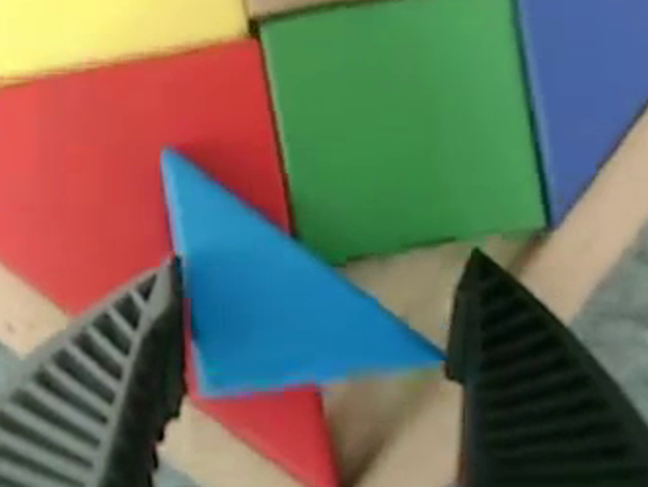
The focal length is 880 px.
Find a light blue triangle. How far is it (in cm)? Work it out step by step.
Pixel: (267, 312)
Edge pixels: (201, 395), (307, 250)
Apparent size = sqrt((307 - 201)^2 + (395 - 250)^2) = 180 px
Physical size: about 2.4 cm
Distance from the camera = focal length * physical size / apparent size = 880 * 2.4 / 180 = 11.7 cm
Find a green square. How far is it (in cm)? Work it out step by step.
Pixel: (401, 115)
Edge pixels: (278, 143), (528, 102)
Apparent size = sqrt((528 - 278)^2 + (143 - 102)^2) = 253 px
Physical size: about 3.4 cm
Distance from the camera = focal length * physical size / apparent size = 880 * 3.4 / 253 = 11.8 cm
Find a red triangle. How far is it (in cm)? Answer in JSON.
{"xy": [53, 176], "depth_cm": 12.4}
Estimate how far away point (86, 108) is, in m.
0.12
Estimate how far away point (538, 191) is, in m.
0.12
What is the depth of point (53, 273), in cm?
12.6
